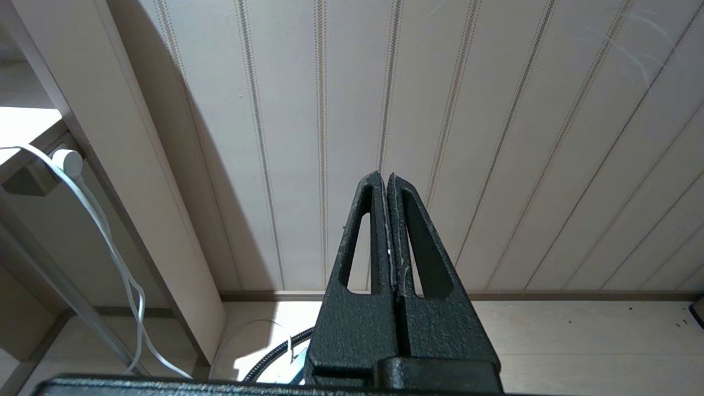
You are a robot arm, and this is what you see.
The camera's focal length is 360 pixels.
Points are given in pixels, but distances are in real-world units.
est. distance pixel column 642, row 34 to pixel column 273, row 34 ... 57.8 centimetres.
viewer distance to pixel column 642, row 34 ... 54.9 centimetres.
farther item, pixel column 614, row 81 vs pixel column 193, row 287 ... Pixel column 193, row 287.
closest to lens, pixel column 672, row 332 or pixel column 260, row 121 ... Pixel column 260, row 121.
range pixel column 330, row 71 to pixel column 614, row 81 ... 48.1 centimetres.
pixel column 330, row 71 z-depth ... 61.2 centimetres.
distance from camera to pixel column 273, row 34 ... 57.5 centimetres.
